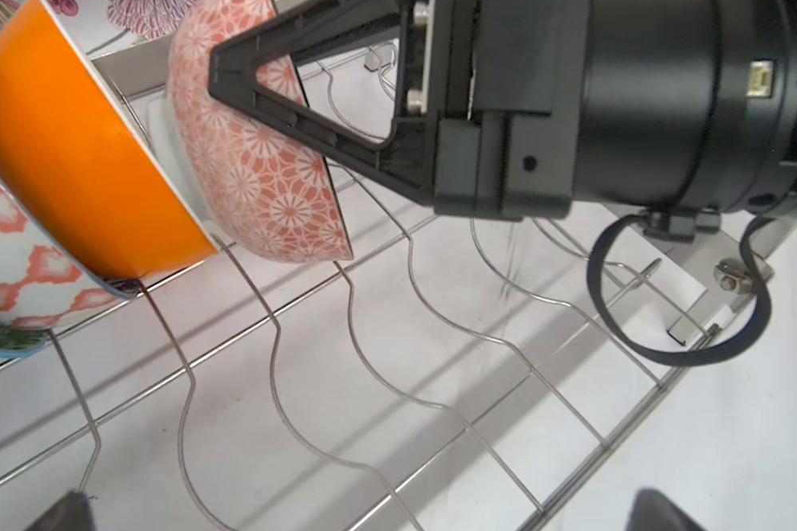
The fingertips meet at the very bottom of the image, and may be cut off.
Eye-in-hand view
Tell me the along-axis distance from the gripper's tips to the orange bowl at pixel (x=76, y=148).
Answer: Roughly 0.107 m
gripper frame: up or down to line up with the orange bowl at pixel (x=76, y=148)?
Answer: Up
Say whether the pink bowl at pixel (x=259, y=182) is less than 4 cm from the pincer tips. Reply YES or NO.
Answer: NO
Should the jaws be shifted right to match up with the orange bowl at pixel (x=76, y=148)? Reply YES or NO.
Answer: NO
